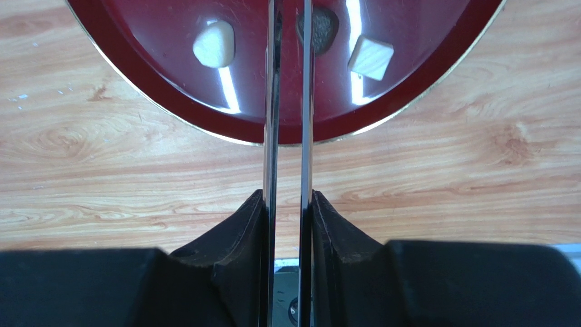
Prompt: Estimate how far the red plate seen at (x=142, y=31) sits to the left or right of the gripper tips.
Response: Left by 11.2 centimetres.

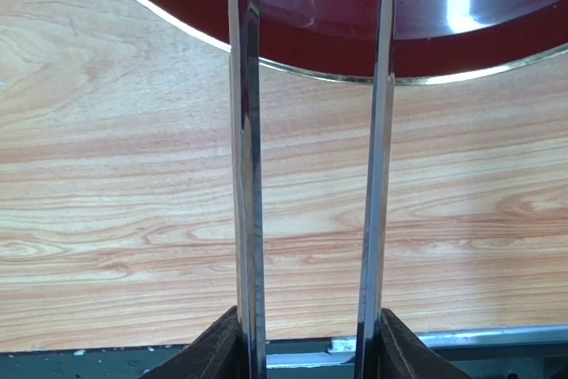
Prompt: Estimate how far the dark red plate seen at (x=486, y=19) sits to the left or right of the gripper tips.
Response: Right by 6.8 centimetres.

